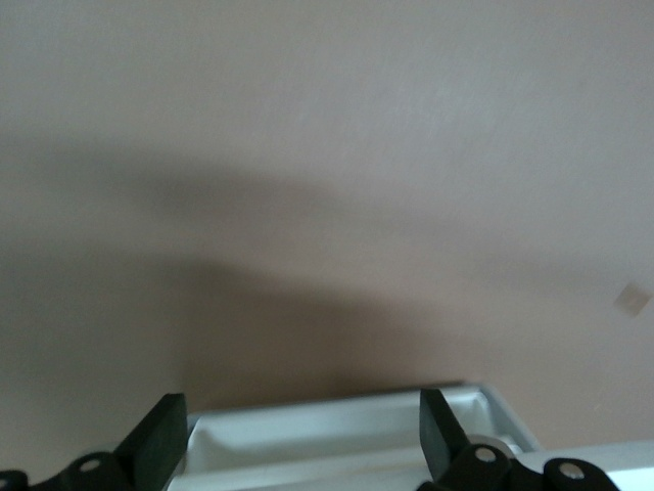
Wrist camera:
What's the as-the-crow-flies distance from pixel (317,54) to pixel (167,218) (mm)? My estimate is 166 mm.
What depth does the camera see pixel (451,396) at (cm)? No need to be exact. I'd say 35 cm.
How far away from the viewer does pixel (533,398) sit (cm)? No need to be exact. 38 cm from the camera.
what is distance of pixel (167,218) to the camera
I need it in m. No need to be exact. Roughly 0.31 m from the viewpoint.
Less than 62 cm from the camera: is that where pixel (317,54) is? Yes
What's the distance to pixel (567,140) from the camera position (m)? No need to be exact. Roughly 0.31 m from the viewpoint.
